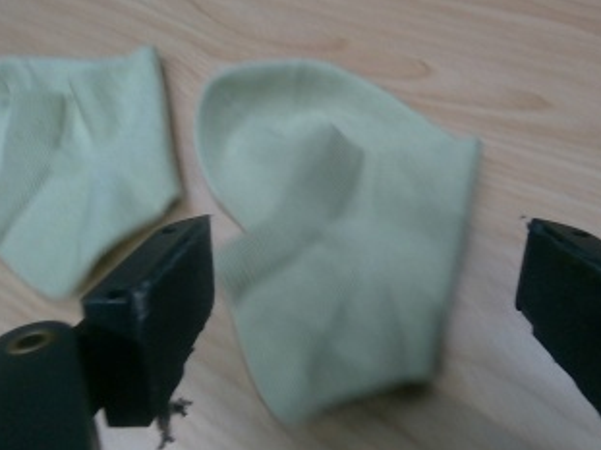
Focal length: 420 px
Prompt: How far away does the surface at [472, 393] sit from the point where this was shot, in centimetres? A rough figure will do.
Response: It's 12cm away.

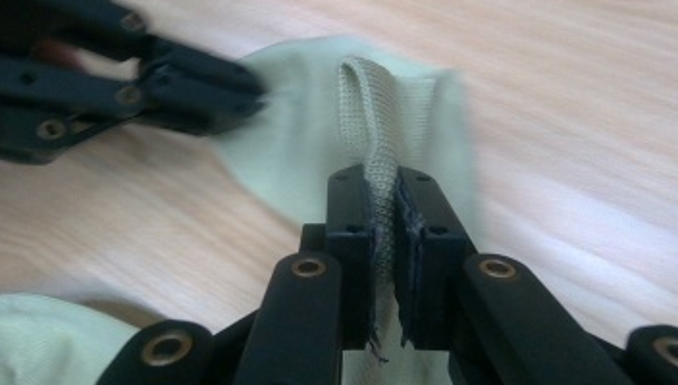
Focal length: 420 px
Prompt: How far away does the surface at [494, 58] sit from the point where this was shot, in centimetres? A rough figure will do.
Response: It's 17cm away.

